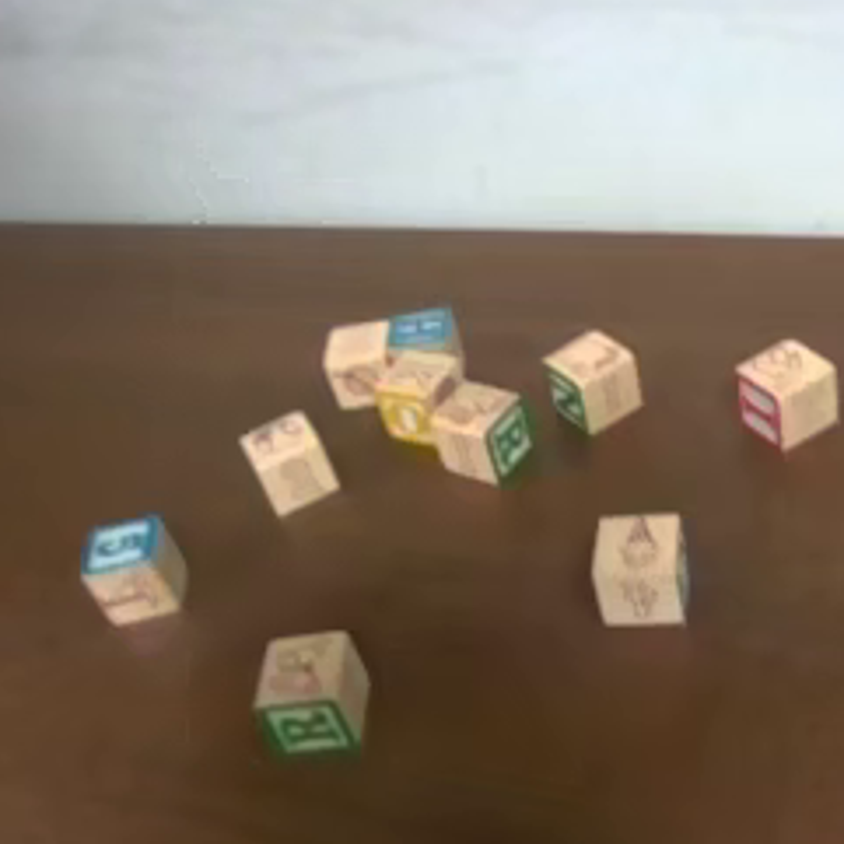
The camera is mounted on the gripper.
Estimate the camera's range to the block near (309, 702). Tell me briefly.
Along the camera's viewing axis, the block near (309, 702) is 15.5 in out.
More than 0.74 in wide: is that true of the block near (309, 702)? Reply YES or NO.
YES
